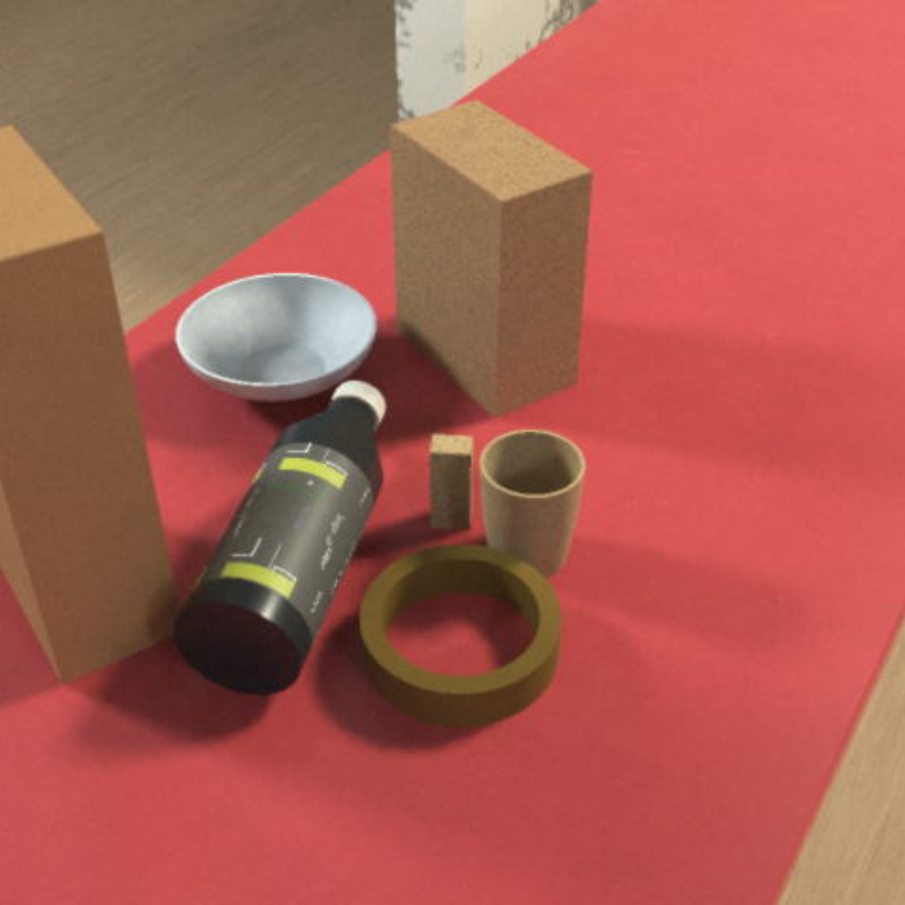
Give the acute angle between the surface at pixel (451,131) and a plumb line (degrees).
90°
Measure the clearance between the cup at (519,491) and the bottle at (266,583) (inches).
2.2in
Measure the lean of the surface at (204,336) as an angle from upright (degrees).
44°
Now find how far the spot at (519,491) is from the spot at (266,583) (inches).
6.3in
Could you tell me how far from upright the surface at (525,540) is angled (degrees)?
5°
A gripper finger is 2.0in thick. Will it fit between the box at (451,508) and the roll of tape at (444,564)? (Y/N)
N
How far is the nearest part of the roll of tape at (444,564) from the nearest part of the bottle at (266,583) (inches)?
0.6in
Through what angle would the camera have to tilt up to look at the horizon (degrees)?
40°
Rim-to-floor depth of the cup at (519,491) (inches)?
2.2in
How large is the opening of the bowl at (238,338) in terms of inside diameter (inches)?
4.6in
